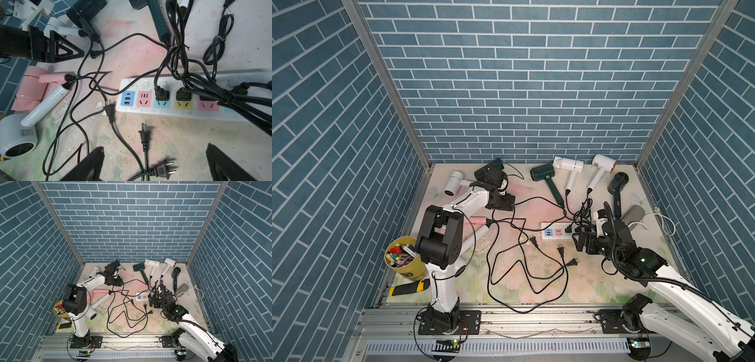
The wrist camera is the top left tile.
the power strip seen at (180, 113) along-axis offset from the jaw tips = 10.0 centimetres
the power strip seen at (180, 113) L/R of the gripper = right
